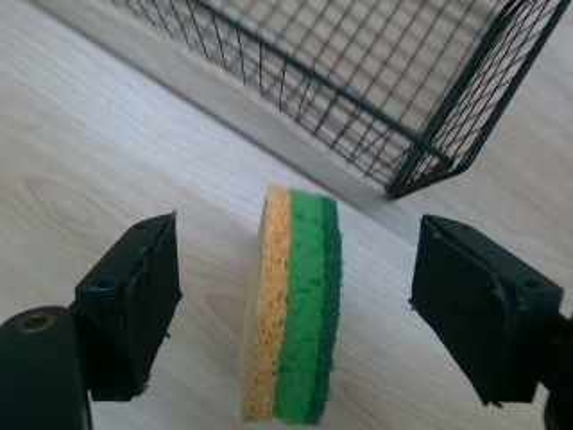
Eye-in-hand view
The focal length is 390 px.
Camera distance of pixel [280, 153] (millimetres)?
About 233 millimetres.
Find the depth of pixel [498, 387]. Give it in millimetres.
About 73 millimetres.
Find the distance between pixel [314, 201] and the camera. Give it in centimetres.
About 14.2 centimetres.
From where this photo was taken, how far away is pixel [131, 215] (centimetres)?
About 22.2 centimetres.
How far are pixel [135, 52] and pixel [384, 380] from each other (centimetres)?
About 24.3 centimetres.
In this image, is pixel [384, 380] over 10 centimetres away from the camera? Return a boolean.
True
